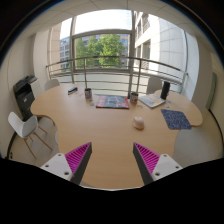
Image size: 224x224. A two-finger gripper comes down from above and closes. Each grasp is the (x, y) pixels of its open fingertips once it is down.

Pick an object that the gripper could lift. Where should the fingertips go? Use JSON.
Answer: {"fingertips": [[132, 123], [144, 124]]}

